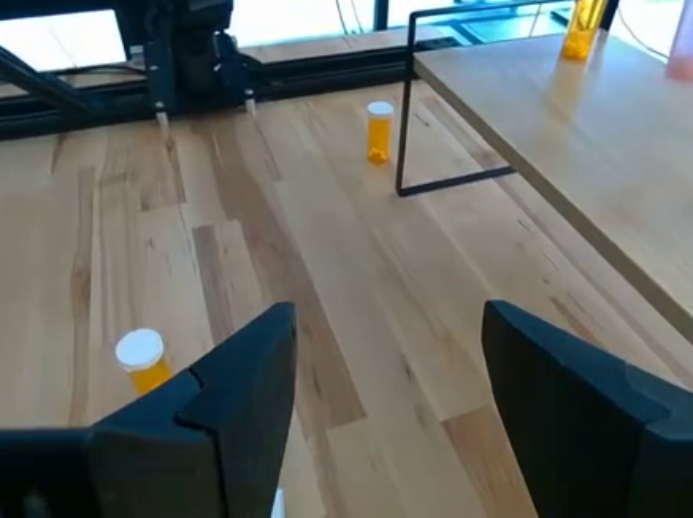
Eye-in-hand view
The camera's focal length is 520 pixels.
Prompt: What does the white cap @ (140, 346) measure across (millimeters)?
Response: I'd put it at 27 mm.

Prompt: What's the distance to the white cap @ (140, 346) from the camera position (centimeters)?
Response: 30.4 cm, roughly.

